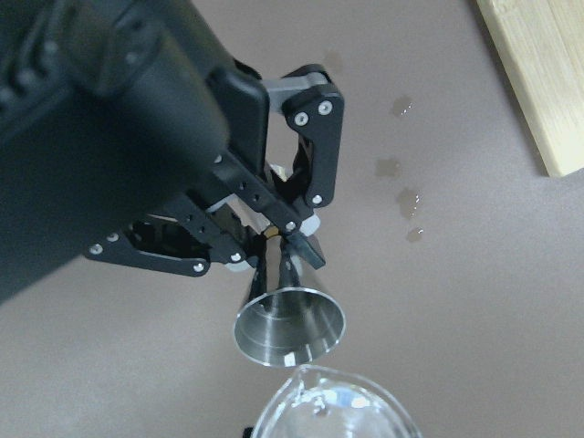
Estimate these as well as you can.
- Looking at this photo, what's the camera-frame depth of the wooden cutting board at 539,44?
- That's 32.5 centimetres.
